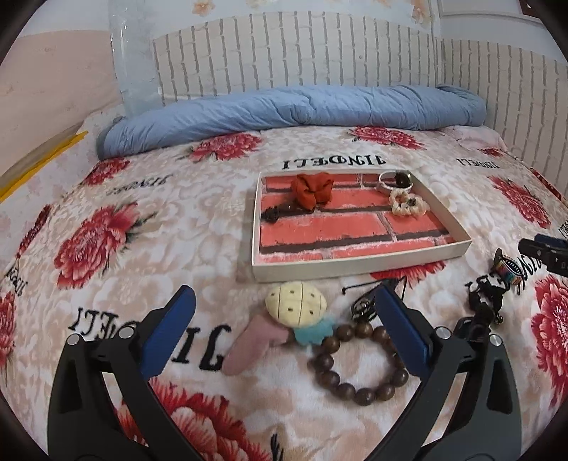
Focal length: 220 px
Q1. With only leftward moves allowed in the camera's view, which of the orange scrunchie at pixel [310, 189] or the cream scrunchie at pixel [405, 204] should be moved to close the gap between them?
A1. the cream scrunchie

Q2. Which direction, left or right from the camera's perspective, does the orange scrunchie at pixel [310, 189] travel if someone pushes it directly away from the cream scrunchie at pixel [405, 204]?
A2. left

